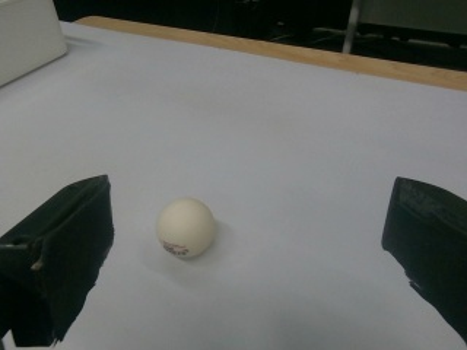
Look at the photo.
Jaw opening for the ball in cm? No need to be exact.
4 cm
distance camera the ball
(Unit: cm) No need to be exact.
20 cm
